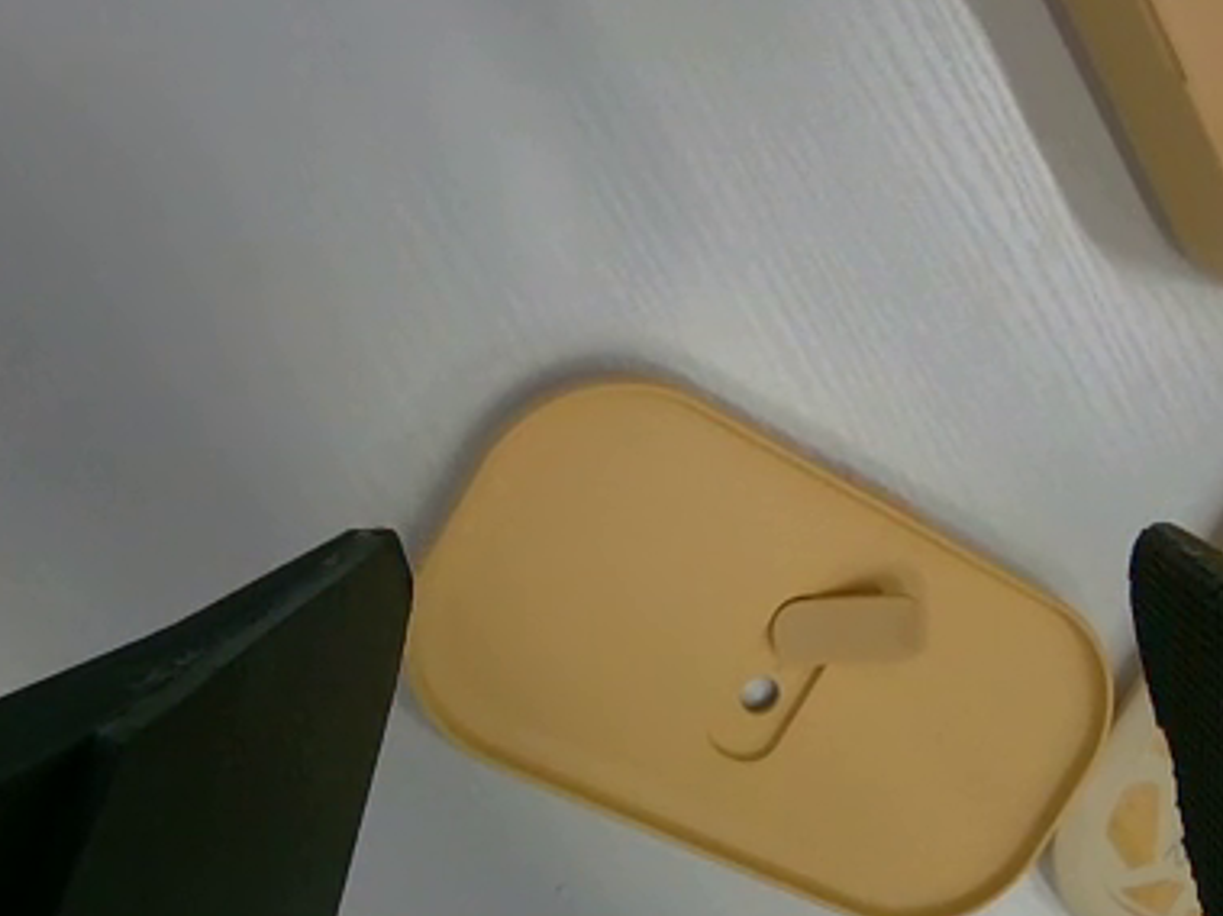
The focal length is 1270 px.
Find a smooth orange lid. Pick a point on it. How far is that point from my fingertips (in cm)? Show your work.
Where the fingertips would meet: pixel (757, 561), depth ≈ 14.9 cm
Smooth orange lid: pixel (634, 691), depth ≈ 31.1 cm
Ahead = object depth - fingertip depth = 31.1 - 14.9 = 16.2 cm
Right of the fingertips ≈ -2.9 cm
Down from the fingertips ≈ 5.3 cm
Straight-line distance = √(ahead² + right² + down²) = √(16.2² + (-2.9)² + 5.3²) = 17.3 cm
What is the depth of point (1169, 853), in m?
0.36
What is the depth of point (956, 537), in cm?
32.9
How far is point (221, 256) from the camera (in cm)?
26.9
